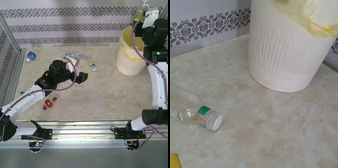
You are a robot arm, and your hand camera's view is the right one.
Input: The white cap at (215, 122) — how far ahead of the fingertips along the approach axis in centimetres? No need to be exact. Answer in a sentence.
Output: It's 26 centimetres.
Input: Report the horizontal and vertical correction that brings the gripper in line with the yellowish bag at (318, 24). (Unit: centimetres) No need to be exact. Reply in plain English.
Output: 10 centimetres right and 4 centimetres up to line up with the yellowish bag at (318, 24).
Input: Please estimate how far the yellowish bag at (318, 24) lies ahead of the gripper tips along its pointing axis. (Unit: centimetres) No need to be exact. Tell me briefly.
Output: 34 centimetres from the fingertips.
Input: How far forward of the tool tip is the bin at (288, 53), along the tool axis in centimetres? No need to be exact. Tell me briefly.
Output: About 37 centimetres along the axis.
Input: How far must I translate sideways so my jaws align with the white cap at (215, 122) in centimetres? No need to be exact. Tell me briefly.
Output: Best guess: 12 centimetres left.
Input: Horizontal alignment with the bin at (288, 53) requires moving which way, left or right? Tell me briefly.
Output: Right, I think.
